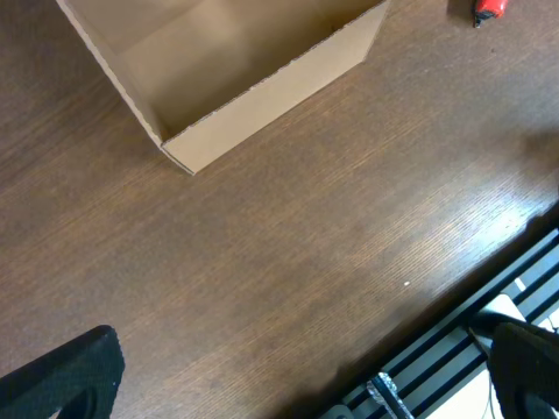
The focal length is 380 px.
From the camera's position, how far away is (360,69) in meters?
0.354

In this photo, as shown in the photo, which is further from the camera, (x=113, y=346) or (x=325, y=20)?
(x=325, y=20)

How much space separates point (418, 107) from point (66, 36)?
1.077ft

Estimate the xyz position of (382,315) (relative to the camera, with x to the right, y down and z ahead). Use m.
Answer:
(0.095, 0.098, 0.341)

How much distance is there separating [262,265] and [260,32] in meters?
0.217

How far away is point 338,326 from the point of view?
34.1cm

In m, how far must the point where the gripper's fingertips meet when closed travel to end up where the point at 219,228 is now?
0.257

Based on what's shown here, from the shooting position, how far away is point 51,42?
352mm

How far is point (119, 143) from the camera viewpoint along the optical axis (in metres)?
0.348

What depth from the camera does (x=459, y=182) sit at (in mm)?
349

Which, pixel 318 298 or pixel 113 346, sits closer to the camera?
pixel 113 346

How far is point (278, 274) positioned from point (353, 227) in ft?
0.263

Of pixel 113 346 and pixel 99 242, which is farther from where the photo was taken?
pixel 99 242

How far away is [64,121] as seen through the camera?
0.348 m

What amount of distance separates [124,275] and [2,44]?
230mm

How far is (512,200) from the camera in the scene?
13.72 inches

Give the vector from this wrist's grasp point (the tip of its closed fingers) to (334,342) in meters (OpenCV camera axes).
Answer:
(0.044, 0.087, 0.245)

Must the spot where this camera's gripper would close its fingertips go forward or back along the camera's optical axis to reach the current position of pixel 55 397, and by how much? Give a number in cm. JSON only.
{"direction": "back", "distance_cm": 2.0}

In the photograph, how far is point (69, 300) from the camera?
340mm

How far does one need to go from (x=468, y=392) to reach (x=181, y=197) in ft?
1.052

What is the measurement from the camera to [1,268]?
341 mm

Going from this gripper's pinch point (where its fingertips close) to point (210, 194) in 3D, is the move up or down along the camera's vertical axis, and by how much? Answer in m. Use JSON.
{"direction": "up", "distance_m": 0.047}

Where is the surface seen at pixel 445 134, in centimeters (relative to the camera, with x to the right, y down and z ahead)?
(16.0, -7.2, 35.2)

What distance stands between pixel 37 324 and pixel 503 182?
442 mm

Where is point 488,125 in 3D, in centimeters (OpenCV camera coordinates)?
(20.4, -8.3, 35.2)
